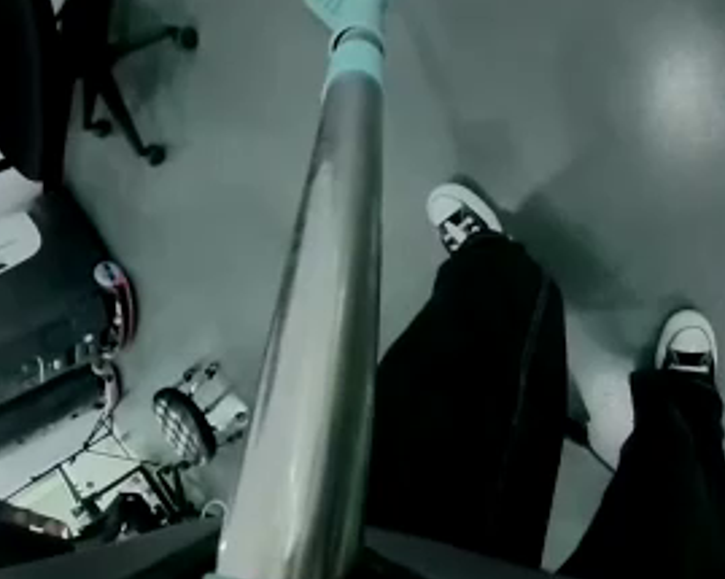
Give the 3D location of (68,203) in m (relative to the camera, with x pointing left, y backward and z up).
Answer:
(1.295, -1.509, 0.410)

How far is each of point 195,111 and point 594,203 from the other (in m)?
0.950

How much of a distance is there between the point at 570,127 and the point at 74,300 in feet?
5.393

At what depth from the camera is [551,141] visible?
2.046 feet

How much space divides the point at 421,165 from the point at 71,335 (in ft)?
4.810

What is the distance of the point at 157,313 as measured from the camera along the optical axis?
1.483 meters

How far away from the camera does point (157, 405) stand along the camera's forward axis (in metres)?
1.324

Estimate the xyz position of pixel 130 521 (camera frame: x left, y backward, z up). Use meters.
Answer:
(1.126, -1.638, -1.175)

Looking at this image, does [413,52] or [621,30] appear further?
[413,52]

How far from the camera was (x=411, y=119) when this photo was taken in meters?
0.726

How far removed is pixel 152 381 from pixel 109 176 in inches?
39.23

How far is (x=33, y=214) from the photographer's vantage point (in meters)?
1.391

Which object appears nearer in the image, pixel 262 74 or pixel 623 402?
pixel 623 402

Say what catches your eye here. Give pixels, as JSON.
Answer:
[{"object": "slim silver handle", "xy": [322, 321]}]

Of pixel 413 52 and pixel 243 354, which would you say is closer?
pixel 413 52

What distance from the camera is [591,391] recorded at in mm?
720

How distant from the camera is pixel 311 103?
2.680 feet

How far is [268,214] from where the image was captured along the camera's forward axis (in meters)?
0.989
